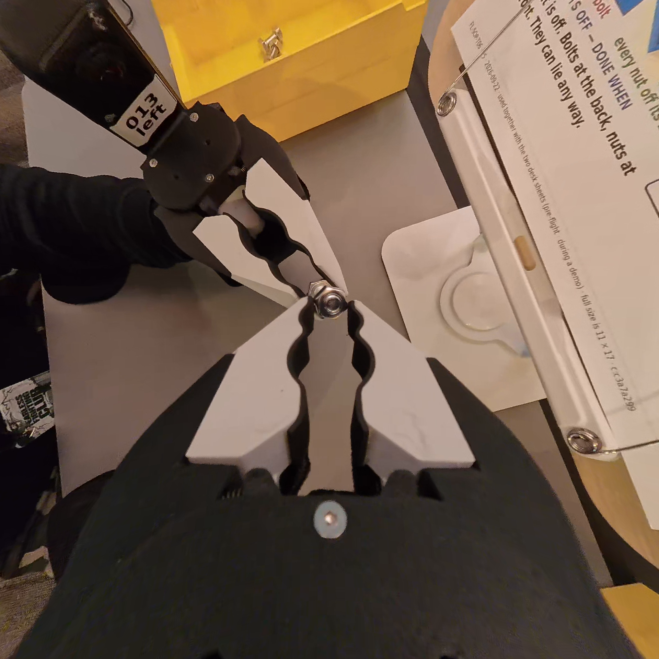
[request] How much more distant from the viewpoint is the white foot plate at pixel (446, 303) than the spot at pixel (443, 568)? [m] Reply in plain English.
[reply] Along the optical axis, the white foot plate at pixel (446, 303) is offset behind the spot at pixel (443, 568) by 0.265 meters.
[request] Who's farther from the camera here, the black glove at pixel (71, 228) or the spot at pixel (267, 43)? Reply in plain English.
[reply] Seen from the camera, of the black glove at pixel (71, 228) and the spot at pixel (267, 43) the further one is the spot at pixel (267, 43).
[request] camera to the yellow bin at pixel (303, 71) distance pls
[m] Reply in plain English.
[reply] The scene depth at the yellow bin at pixel (303, 71) is 0.295 meters.
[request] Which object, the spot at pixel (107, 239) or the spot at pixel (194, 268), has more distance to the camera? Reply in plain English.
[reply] Comparing the spot at pixel (107, 239) with the spot at pixel (194, 268), the object at greater depth is the spot at pixel (194, 268).
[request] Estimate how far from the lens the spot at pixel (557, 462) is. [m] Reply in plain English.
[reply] The distance from the camera to the spot at pixel (557, 462) comes out to 0.277 meters.
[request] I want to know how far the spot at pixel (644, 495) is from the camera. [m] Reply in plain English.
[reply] Relative to the camera, the spot at pixel (644, 495) sits at a depth of 0.119 meters.
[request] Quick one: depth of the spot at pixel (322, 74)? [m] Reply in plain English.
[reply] The image puts the spot at pixel (322, 74) at a depth of 0.306 meters.
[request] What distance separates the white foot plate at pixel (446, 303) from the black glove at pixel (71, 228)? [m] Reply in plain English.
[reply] distance from the white foot plate at pixel (446, 303) to the black glove at pixel (71, 228) is roughly 0.412 meters
